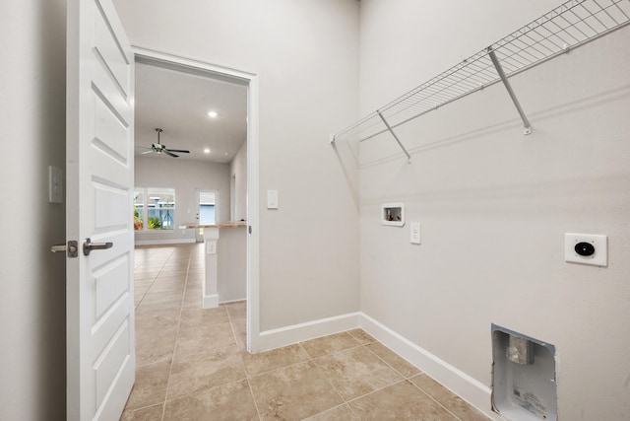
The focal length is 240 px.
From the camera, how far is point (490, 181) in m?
1.21

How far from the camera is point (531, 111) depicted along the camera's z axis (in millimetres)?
1059

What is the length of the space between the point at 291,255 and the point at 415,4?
1.97m

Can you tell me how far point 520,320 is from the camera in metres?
1.10

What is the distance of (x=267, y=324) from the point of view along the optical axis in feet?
6.07

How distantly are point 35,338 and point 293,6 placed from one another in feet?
8.13

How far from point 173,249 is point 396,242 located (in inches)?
281

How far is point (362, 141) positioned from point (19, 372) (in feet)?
7.25

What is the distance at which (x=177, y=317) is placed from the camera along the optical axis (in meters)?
2.48

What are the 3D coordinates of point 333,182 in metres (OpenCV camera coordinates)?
(0.16, -0.24, 2.08)

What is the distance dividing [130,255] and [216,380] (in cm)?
92

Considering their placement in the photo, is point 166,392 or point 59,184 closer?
point 59,184

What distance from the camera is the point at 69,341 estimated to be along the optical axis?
82cm

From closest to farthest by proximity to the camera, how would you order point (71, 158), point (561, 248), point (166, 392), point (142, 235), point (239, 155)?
1. point (71, 158)
2. point (561, 248)
3. point (166, 392)
4. point (239, 155)
5. point (142, 235)

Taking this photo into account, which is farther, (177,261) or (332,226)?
(177,261)

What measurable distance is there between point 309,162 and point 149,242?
8532 millimetres

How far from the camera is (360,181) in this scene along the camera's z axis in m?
2.17

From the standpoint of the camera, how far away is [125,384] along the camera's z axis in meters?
1.30

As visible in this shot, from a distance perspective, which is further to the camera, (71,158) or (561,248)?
(561,248)

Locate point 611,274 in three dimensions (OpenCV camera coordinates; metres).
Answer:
(1.05, 0.23, 0.85)

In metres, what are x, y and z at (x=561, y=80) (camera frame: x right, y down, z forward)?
(0.99, -0.52, 0.97)

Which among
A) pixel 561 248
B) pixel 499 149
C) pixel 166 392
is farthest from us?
pixel 166 392

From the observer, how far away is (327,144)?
6.75ft
